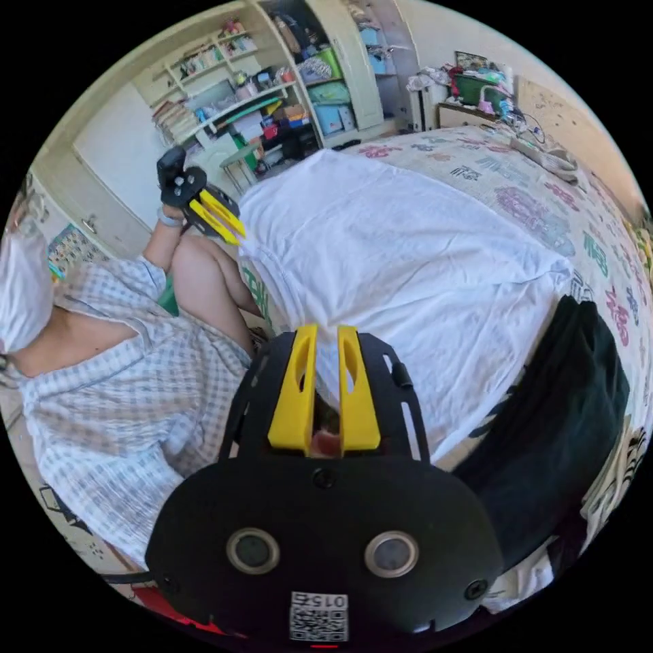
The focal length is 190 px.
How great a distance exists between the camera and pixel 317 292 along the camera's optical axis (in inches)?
9.09

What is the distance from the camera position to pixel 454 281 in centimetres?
19.7

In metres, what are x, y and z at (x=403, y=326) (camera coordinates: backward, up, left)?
(-0.195, 0.003, -0.085)

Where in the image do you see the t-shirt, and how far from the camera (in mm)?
(408,259), 221 mm

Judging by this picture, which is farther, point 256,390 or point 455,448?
point 455,448

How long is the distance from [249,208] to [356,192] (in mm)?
235

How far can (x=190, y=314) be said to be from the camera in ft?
1.416

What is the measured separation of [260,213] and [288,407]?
0.401 metres

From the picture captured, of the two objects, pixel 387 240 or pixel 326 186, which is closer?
pixel 387 240

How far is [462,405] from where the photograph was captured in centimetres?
14.8

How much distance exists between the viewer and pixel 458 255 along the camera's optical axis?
20.8 centimetres

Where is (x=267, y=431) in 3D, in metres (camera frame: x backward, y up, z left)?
(-0.061, -0.036, 0.020)

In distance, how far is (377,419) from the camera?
64mm

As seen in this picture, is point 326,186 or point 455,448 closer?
point 455,448

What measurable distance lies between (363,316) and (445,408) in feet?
0.409

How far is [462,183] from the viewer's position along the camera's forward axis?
251mm

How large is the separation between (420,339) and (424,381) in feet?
0.142

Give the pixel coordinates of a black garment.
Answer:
[564, 408]

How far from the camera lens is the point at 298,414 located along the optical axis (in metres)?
0.067
